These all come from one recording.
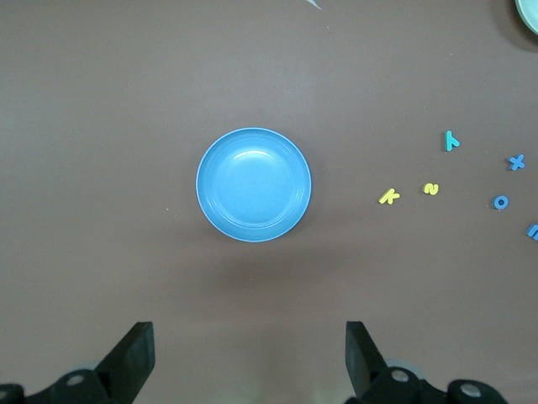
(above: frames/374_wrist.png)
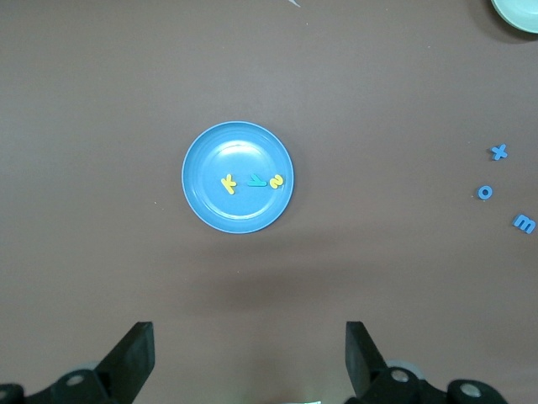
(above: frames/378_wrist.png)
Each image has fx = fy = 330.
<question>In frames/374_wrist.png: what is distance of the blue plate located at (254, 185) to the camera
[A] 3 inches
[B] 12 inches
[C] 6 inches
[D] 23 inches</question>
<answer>[D] 23 inches</answer>
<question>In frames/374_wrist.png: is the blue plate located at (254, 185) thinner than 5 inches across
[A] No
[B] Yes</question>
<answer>[A] No</answer>
